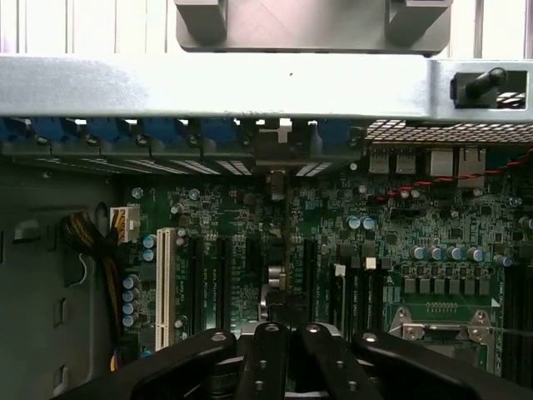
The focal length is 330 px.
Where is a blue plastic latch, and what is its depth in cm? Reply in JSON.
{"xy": [221, 131], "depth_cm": 11.7}
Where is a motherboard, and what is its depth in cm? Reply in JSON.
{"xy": [358, 249], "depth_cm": 23.4}
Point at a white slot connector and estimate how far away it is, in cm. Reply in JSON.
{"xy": [132, 212], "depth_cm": 22.5}
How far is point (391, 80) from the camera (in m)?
0.08
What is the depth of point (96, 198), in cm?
21.5
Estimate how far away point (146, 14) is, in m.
0.26
